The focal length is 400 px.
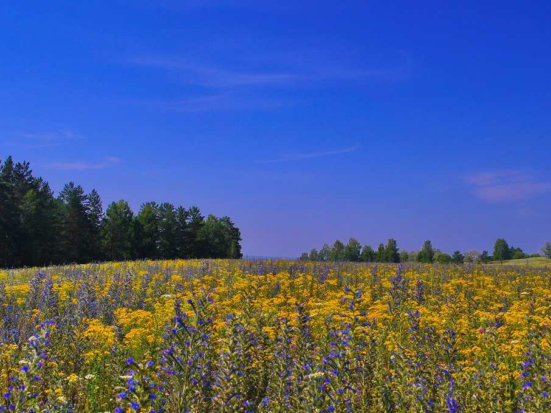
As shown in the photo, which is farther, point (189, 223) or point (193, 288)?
point (189, 223)

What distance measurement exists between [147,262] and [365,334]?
22527mm

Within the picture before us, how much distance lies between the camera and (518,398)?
14.7ft

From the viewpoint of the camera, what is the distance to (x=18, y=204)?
49.8m

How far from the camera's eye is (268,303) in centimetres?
989

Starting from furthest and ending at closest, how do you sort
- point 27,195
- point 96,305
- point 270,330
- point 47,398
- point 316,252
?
point 316,252 > point 27,195 > point 96,305 > point 270,330 > point 47,398

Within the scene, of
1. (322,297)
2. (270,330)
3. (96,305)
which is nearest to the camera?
(270,330)

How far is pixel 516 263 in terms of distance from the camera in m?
42.6

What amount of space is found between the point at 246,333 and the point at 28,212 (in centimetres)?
4748

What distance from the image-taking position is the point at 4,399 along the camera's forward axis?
5.02 m

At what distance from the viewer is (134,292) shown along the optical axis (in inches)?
465

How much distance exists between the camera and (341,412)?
153 inches

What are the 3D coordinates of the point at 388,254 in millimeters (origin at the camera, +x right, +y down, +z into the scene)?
(14864, 6367, 51156)

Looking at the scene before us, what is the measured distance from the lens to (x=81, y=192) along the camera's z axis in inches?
2012

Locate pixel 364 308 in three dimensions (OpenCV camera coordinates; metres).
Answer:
(2.41, 2.78, 10.61)

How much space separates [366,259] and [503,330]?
4487 cm

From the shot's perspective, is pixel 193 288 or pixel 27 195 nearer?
pixel 193 288

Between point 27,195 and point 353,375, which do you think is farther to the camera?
point 27,195

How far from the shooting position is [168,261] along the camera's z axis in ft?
88.1

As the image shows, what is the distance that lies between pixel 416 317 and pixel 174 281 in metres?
9.65

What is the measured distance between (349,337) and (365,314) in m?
1.29

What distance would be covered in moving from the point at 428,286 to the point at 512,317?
275 inches

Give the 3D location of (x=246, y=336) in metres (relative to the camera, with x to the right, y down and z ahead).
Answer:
(-0.33, 1.55, 4.76)
